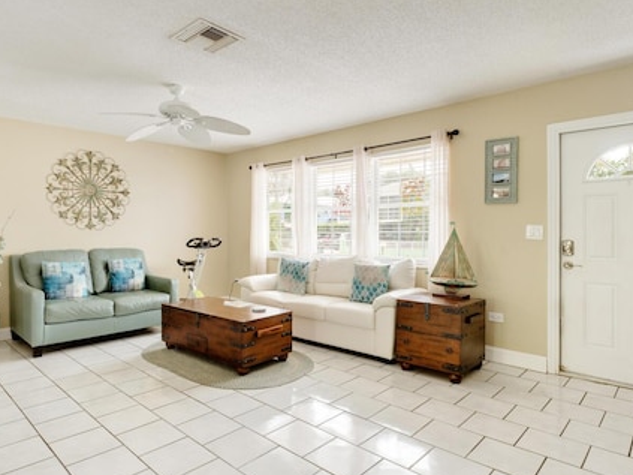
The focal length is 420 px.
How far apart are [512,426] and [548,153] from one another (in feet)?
7.47

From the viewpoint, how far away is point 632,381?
11.4ft

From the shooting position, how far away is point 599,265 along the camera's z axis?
11.9 feet

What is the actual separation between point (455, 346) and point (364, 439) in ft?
4.39

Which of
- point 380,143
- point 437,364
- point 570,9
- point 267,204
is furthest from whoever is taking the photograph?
point 267,204

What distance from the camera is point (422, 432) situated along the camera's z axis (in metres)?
2.63

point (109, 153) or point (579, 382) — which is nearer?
point (579, 382)

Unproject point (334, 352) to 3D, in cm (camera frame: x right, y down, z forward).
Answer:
(16, 117, 429)

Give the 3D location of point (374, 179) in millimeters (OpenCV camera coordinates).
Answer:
(657, -682, 4962)

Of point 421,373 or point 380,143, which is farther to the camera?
point 380,143

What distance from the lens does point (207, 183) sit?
6514mm

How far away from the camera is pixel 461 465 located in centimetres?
228

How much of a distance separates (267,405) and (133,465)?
101 cm

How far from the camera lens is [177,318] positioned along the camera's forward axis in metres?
4.05

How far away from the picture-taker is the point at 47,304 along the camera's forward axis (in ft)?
12.9

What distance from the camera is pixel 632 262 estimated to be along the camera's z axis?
11.4 feet

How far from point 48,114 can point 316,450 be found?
4371 mm

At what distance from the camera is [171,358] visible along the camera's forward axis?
3.85 metres

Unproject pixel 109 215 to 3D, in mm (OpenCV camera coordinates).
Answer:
(-2728, -296, 5277)

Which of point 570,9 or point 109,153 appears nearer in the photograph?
point 570,9

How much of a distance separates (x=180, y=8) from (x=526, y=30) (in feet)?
7.07

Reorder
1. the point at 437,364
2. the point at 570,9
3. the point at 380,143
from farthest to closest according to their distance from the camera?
the point at 380,143
the point at 437,364
the point at 570,9

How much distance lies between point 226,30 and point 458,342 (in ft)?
9.47
